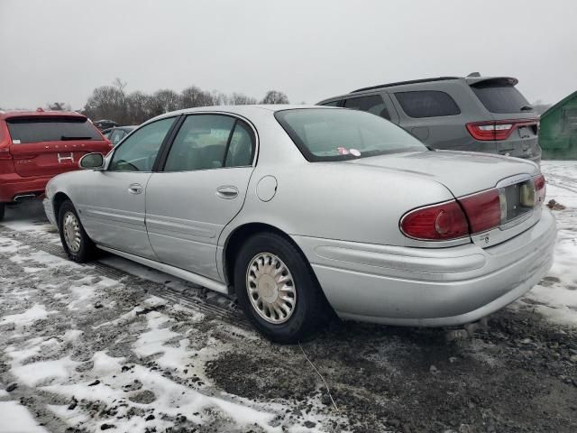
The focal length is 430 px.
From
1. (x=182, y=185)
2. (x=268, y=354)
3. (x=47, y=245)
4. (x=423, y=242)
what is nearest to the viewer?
(x=423, y=242)

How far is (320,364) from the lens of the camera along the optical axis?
2430mm

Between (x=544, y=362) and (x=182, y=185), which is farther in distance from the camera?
(x=182, y=185)

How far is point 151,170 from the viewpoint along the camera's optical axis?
11.4 feet

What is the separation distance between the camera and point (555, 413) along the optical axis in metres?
1.95

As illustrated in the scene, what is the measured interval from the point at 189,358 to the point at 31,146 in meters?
5.35

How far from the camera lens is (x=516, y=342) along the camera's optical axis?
101 inches

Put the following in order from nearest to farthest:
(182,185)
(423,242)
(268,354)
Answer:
(423,242), (268,354), (182,185)

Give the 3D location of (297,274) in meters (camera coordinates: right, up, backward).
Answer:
(0.05, -0.33, -2.43)

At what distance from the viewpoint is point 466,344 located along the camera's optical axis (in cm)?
258

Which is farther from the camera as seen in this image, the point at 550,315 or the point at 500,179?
the point at 550,315

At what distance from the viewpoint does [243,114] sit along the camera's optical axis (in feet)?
9.71

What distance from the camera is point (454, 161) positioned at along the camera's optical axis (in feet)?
8.20

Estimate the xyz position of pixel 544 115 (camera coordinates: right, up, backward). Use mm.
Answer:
(7418, 2933, -12531)

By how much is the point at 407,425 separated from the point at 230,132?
2062mm

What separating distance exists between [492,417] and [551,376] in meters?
0.52

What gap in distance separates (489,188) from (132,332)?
93.2 inches

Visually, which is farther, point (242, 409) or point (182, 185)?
point (182, 185)

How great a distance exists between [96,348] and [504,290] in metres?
2.38

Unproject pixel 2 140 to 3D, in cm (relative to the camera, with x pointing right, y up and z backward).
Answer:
(-417, 111, -632)

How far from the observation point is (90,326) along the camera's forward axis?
3.01m

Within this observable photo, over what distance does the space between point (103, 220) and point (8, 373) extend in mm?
1749

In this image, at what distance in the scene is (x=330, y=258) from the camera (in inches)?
89.0
